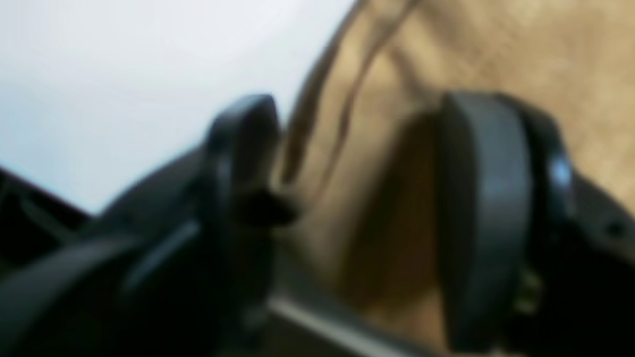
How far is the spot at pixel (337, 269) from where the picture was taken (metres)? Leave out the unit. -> 0.119
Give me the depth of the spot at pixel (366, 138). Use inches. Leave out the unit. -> 4.6
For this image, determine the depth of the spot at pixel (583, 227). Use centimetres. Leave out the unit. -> 8.0
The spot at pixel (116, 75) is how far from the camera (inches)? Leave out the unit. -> 4.6
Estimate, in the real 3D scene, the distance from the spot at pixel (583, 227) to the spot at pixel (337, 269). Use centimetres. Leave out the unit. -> 5.1
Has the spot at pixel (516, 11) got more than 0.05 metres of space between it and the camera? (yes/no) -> yes
